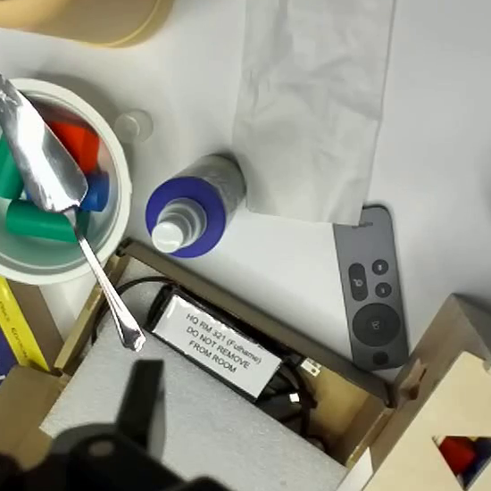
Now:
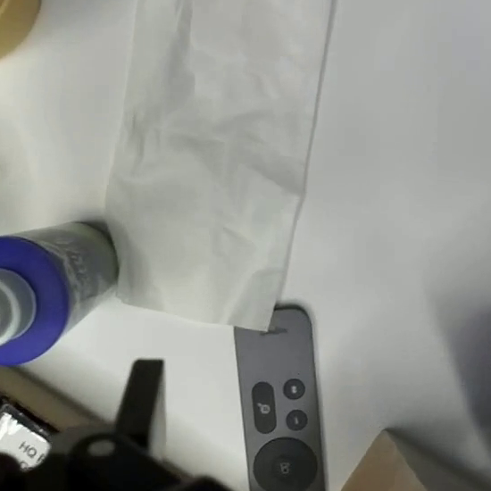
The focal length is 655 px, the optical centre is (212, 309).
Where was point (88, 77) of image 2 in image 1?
[214, 45]
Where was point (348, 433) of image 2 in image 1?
[423, 297]
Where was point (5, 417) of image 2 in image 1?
[175, 297]
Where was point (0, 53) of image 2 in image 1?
[148, 35]
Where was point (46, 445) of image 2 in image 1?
[204, 315]
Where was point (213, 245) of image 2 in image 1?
[314, 164]
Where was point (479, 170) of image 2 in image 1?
out of view
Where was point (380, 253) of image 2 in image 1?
[443, 159]
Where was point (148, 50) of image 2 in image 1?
[257, 20]
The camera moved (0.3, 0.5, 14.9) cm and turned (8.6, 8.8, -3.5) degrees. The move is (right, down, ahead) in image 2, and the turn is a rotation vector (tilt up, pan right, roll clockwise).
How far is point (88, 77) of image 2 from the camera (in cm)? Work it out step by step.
Match in image 1: (214, 45)
Lens distortion: small
Without the rotation = (214, 45) rotated by (-8.6, -8.8, 3.5) degrees = (128, 149)
Shift in y = 149 − 77 = 72 px
Pixels from centre = 149 − 309 = -160 px
Depth = (focal length × move down − pixels from centre × move ahead) / shift = (655 × 0.5 − (-160) × 14.9) / 72 = (327.5 − (-2384)) / 72 = 2711.5 / 72 = 37.7 cm
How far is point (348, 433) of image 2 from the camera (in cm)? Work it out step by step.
Match in image 1: (423, 297)
Lens distortion: small
Without the rotation = (423, 297) rotated by (-8.6, -8.8, 3.5) degrees = (315, 404)
Shift in x = 315 − 348 = -33 px
Pixels from centre = 315 − 212 = 103 px
Depth = (focal length × move right − pixels from centre × move ahead) / shift = (655 × 0.3 − 103 × 14.9) / (-33) = (196.5 − 1534.7) / (-33) = -1338.2 / (-33) = 40.6 cm
